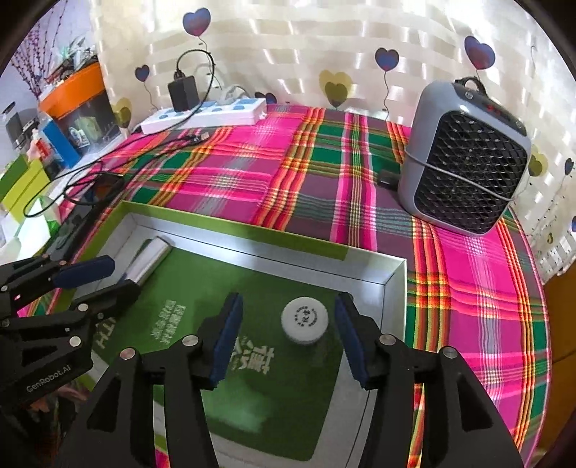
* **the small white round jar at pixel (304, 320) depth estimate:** 117mm
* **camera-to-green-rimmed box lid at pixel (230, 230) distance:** 148mm
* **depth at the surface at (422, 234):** 174mm
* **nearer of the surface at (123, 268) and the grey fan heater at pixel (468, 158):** the grey fan heater at pixel (468, 158)
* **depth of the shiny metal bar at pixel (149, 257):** 155mm
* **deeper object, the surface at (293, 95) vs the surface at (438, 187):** the surface at (293, 95)
